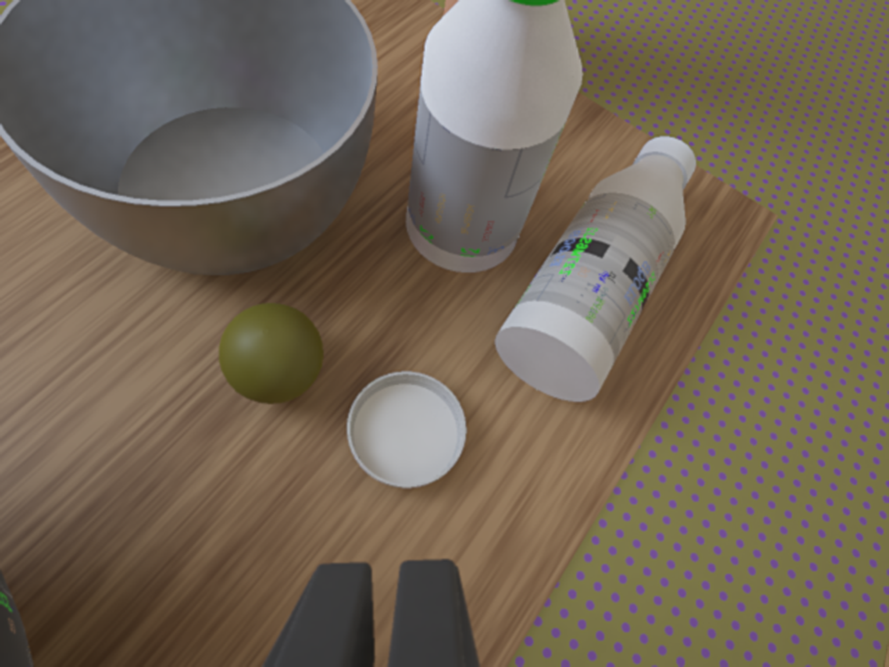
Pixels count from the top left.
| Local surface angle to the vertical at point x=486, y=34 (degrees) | 30 degrees |
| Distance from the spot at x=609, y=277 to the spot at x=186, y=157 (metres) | 0.225 metres |
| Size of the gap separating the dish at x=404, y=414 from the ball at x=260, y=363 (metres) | 0.019 metres |
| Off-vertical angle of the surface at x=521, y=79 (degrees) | 30 degrees |
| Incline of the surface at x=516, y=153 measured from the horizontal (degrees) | 90 degrees |
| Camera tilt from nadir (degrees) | 27 degrees |
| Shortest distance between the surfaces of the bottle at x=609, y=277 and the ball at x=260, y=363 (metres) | 0.076 metres |
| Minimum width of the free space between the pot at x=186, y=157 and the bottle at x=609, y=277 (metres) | 0.090 metres |
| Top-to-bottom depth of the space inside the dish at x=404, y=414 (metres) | 0.009 metres |
